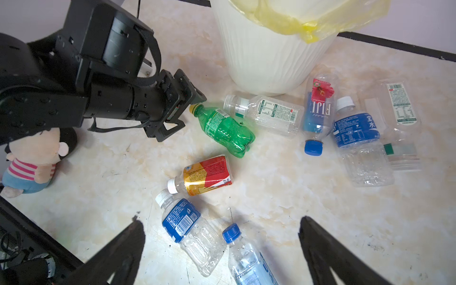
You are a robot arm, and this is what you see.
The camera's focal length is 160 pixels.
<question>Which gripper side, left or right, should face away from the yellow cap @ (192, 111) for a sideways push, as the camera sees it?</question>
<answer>right</answer>
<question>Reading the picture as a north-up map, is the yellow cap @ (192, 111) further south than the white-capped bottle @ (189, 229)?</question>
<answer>no</answer>
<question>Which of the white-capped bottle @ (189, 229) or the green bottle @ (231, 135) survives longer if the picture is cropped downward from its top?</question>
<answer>the white-capped bottle</answer>
